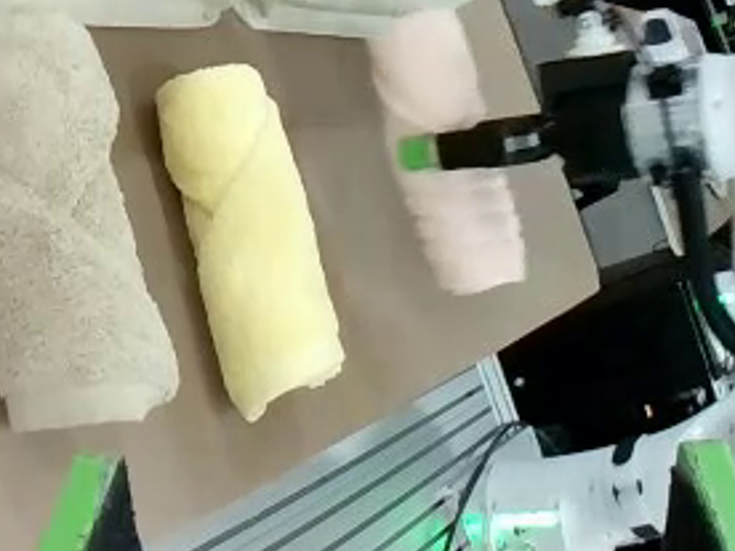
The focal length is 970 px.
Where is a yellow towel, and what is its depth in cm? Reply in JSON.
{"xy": [222, 137], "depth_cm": 58.6}
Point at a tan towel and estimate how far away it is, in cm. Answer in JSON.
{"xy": [75, 334], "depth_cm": 42.2}
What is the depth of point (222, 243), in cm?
58.0
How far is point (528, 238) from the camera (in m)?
1.069
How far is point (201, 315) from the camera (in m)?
0.603
